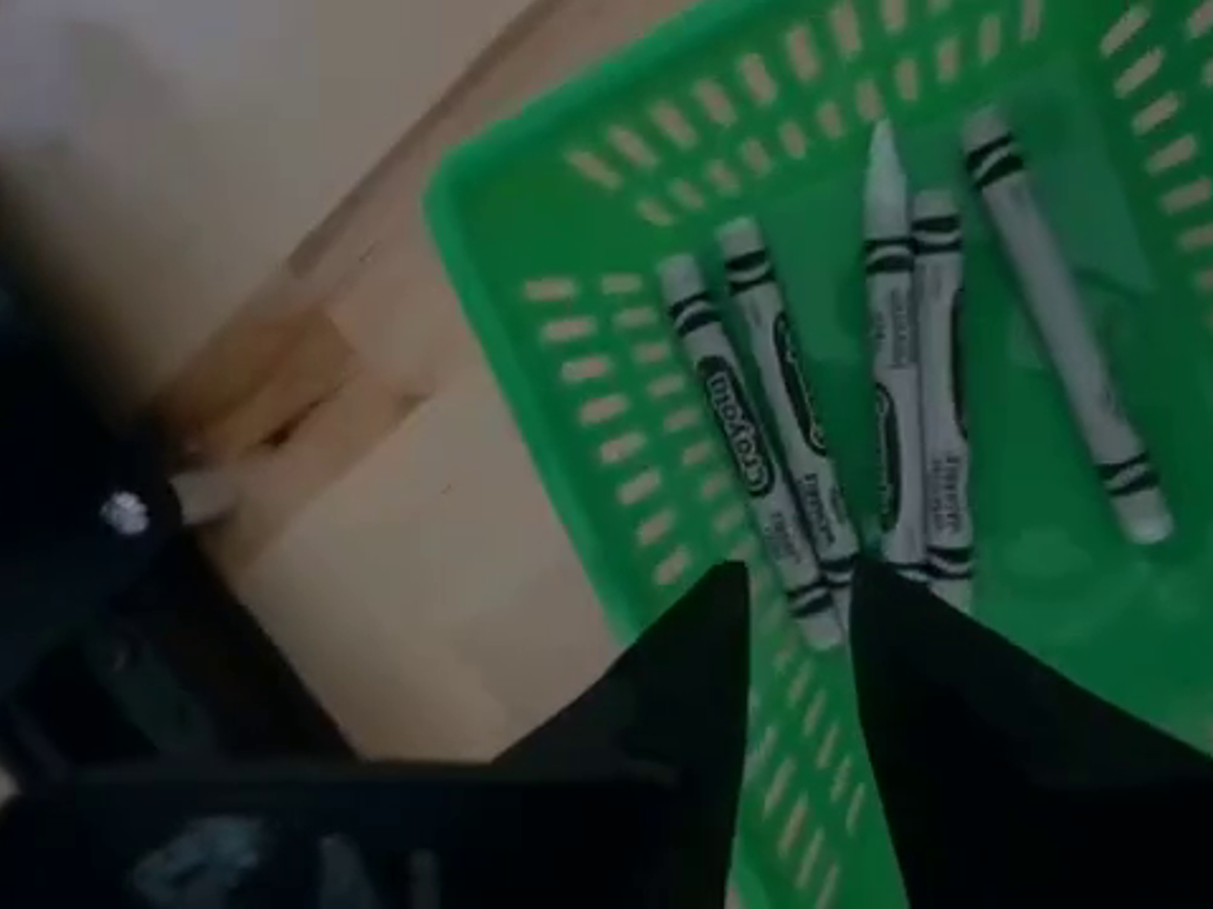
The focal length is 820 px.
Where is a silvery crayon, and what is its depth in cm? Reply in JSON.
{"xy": [750, 267], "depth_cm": 15.9}
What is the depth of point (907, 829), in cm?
8.4
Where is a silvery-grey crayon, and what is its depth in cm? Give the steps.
Position in the image: (996, 165)
Edge pixels: (975, 116), (1157, 542)
Size in pixels = sqrt((1157 - 975)^2 + (542 - 116)^2) = 463 px
Real size: about 8.3 cm
Depth = focal length * real size / size in pixels = 820 * 8.3 / 463 = 14.7 cm
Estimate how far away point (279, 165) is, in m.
0.18
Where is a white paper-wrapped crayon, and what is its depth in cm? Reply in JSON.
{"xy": [890, 262], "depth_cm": 14.8}
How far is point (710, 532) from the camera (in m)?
0.16
